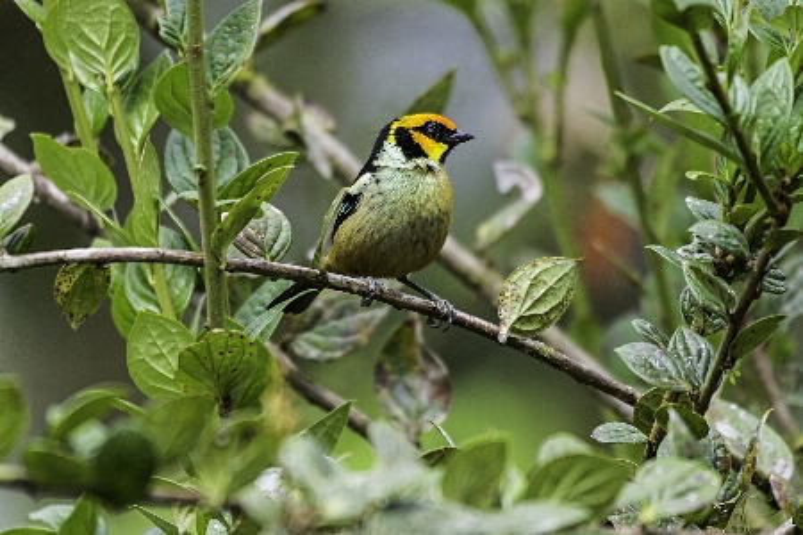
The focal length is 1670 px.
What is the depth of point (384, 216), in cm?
136.7
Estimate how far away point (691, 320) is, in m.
0.810
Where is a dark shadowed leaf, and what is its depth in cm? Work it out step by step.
Position in the image: (411, 380)
Endpoints: (400, 325), (422, 432)
Span in the image = √((422 − 400)² + (432 − 325)²) = 109 px
Physical span ≈ 6.2 cm
Depth = focal length × physical span / span in the image = 1670 × 6.2 / 109 = 95.0 cm
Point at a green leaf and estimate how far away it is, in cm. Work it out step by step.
Position in the image: (684, 129)
Endpoints: (616, 93), (741, 161)
Span in the image = √((741 − 616)² + (161 − 93)²) = 142 px
Physical span ≈ 5.9 cm
Depth = focal length × physical span / span in the image = 1670 × 5.9 / 142 = 69.4 cm
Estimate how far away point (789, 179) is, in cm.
74.3
